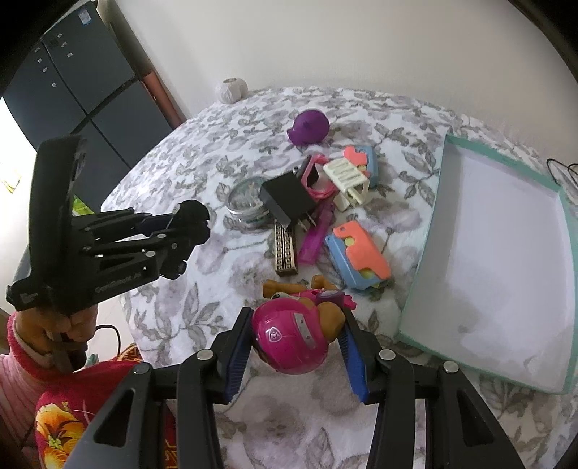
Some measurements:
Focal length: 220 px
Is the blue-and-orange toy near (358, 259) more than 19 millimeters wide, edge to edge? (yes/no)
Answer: Yes.
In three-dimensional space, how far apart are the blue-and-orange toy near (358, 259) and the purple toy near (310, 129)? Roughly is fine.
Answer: 232 millimeters.
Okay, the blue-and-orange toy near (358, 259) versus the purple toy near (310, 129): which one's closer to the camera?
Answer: The blue-and-orange toy.
